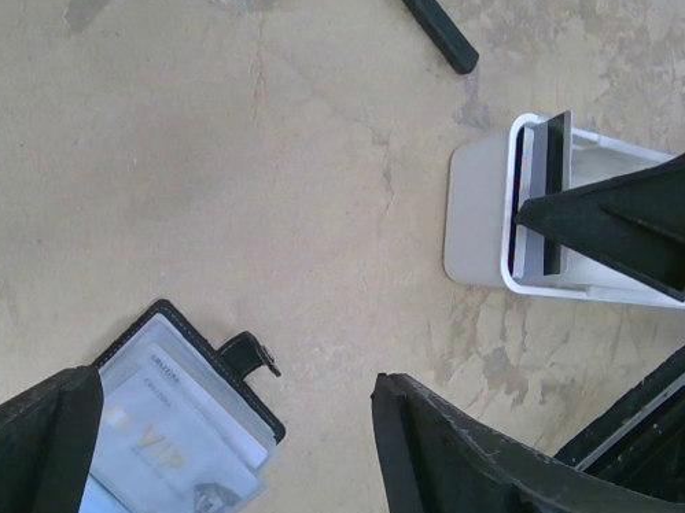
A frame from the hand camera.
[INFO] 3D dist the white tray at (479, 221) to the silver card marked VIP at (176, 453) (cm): 21.4
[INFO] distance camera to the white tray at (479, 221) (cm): 36.0
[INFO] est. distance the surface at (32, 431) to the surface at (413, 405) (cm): 7.1
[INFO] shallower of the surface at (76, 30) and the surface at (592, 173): surface at (76, 30)
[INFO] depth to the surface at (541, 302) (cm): 43.7
